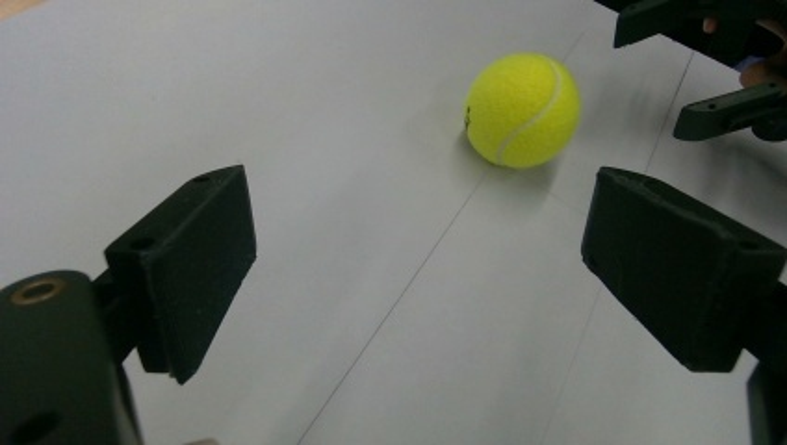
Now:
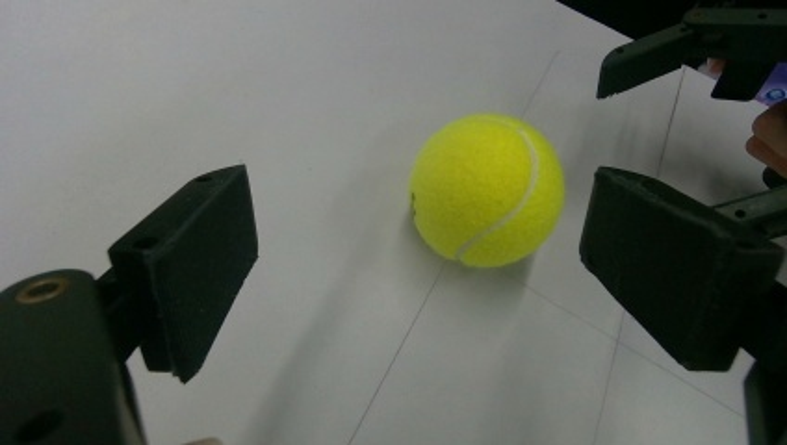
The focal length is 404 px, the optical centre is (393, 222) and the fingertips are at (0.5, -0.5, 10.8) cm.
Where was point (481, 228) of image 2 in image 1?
[518, 125]
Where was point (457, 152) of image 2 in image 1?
[503, 72]
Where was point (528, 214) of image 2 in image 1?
[552, 115]
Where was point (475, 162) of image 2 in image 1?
[515, 77]
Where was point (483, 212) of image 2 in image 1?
[520, 111]
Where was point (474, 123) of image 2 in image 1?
[515, 55]
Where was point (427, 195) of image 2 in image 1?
[480, 104]
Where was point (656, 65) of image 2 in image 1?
[661, 24]
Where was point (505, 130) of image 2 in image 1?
[539, 59]
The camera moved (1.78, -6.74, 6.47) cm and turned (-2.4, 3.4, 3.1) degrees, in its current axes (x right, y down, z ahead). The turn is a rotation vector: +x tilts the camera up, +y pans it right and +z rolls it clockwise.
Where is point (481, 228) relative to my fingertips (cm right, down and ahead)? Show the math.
Match in image 1: (518, 125)
Lens distortion: small
With the camera's turn undone = (518, 125) rotated by (2.4, -3.4, -3.1) degrees = (488, 103)
Disparity in y = 103 - 228 = -125 px
Pixels from centre = 103 - 222 = -119 px
Depth = (focal length × move down - pixels from centre × move ahead) / disparity = (404 × (-6.74) - (-119) × 6.47) / (-125) = (-2722.96 - (-769.93)) / (-125) = -1953.03 / (-125) = 15.6 cm
Right of the camera = (x - centre x) × depth / focal length = (481 - 393) × 15.6 / 404 = 3.4 cm
Down from the camera = (y - centre y) × depth / focal length = (228 - 222) × 15.6 / 404 = 0.2 cm
From the fingertips = (right, down, depth) - fingertips = (3.4, 0.2, 15.6) - (0.5, -0.5, 10.8) = (2.9, 0.7, 4.8) cm
Between the fingers? no
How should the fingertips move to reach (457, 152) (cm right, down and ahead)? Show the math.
Match in image 1: (503, 72)
Lens distortion: small
With the camera's turn undone = (503, 72) rotated by (2.4, -3.4, -3.1) degrees = (471, 50)
Disparity in y = 50 - 152 = -102 px
Pixels from centre = 50 - 222 = -172 px
Depth = (focal length × move down - pixels from centre × move ahead) / disparity = (404 × (-6.74) - (-172) × 6.47) / (-102) = (-2722.96 - (-1112.84)) / (-102) = -1610.12 / (-102) = 15.8 cm
Right of the camera = (x - centre x) × depth / focal length = (457 - 393) × 15.8 / 404 = 2.5 cm
Down from the camera = (y - centre y) × depth / focal length = (152 - 222) × 15.8 / 404 = -2.7 cm
From the fingertips = (right, down, depth) - fingertips = (2.5, -2.7, 15.8) - (0.5, -0.5, 10.8) = (2.0, -2.2, 5.0) cm
Between the fingers? no
